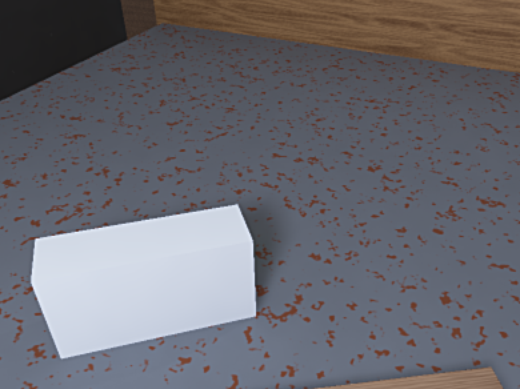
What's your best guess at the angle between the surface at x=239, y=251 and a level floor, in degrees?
89
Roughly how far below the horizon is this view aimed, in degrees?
33
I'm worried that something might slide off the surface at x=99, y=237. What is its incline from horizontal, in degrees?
0
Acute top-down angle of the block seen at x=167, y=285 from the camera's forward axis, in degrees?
76
